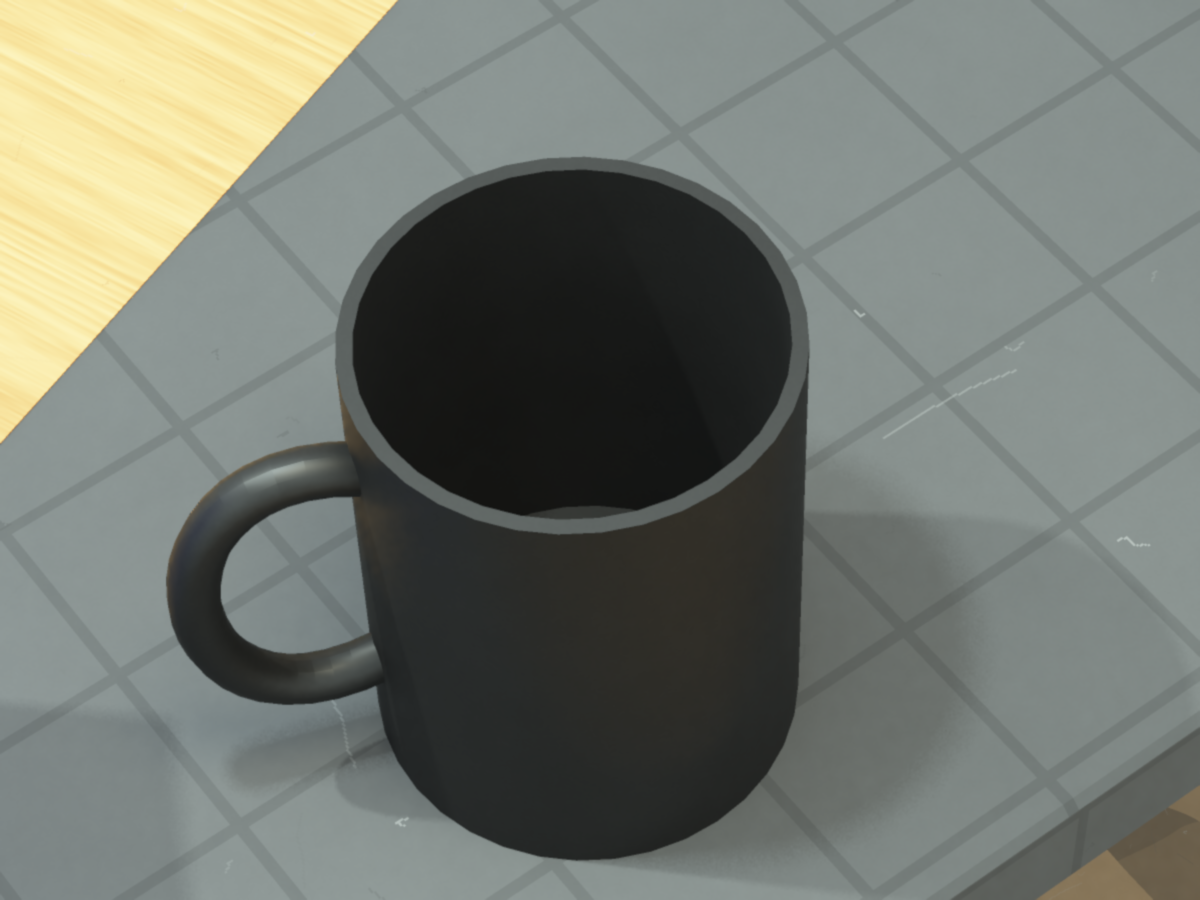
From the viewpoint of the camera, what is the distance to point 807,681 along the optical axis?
0.78 metres

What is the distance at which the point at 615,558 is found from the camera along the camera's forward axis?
0.68 meters

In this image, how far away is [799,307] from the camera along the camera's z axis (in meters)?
0.70

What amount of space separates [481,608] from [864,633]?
0.390 feet

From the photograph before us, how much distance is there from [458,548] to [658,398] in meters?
0.10

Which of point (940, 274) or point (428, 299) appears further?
point (940, 274)

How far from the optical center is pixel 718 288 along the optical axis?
72.7 centimetres

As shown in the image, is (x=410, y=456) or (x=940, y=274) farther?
(x=940, y=274)

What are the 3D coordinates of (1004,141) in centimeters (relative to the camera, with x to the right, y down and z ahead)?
(8.8, -6.7, 86.0)

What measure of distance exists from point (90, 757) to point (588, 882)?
102 mm

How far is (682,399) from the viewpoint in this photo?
0.76 meters

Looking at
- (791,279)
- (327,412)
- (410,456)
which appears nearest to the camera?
(791,279)

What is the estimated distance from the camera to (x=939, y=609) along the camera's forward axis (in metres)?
0.79

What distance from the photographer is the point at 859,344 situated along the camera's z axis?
829 millimetres

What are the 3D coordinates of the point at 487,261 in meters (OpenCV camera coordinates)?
(-0.021, -0.035, 0.731)

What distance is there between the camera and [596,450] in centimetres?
78.6

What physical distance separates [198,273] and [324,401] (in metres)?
0.04

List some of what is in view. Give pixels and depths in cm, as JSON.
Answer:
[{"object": "mug", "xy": [558, 410], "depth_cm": 77.4}]
